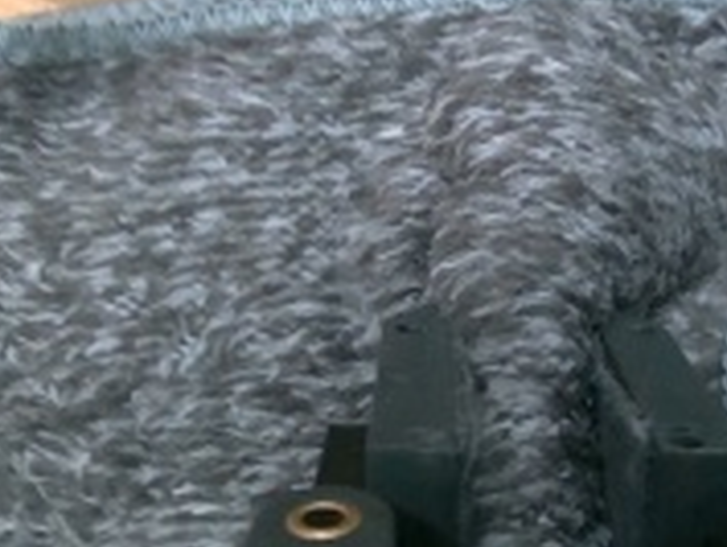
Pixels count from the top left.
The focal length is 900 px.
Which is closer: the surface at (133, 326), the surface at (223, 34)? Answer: The surface at (133, 326)
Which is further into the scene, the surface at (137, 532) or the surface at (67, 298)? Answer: The surface at (67, 298)
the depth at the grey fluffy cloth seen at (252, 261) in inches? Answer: 4.7 in
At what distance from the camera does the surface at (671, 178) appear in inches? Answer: 4.3 in
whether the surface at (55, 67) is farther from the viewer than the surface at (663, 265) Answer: Yes
